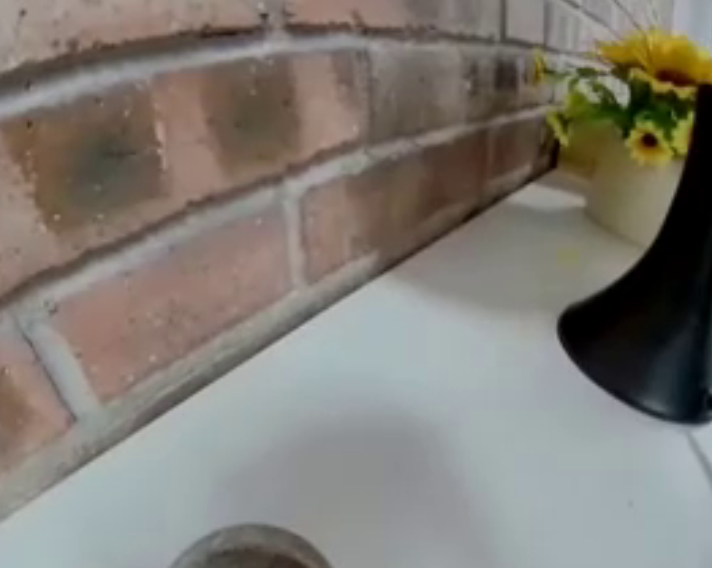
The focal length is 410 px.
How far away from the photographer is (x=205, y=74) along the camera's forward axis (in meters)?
0.14

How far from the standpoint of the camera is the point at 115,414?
140 mm

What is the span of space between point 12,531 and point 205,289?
0.13m

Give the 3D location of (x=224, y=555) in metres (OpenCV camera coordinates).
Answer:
(-0.039, 0.087, 0.108)

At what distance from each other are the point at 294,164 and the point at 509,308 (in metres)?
0.14

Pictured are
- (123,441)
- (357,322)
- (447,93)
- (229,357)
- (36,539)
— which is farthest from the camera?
(447,93)

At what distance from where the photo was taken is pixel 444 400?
176 millimetres

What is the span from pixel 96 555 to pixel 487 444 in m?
0.15

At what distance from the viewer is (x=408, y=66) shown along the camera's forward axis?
0.24 metres

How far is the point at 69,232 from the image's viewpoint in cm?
11.2

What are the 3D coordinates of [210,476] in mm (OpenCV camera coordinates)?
(-51, 70, 132)

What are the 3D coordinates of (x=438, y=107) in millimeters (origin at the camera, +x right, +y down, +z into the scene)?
(56, -114, 276)

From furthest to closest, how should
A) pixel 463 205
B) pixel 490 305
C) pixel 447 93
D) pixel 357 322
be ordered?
pixel 463 205 → pixel 447 93 → pixel 490 305 → pixel 357 322

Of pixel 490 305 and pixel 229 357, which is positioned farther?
pixel 490 305

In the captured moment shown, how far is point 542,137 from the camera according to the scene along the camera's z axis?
19.05 inches

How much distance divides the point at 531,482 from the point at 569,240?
246 mm

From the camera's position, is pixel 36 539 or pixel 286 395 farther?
pixel 286 395

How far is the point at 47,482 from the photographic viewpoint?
0.12 metres

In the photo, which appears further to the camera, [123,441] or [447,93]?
[447,93]

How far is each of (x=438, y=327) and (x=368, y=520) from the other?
0.387ft

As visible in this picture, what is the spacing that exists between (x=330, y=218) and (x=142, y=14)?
0.421 feet

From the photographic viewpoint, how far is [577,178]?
50.0 cm

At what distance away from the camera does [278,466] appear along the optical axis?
0.458ft
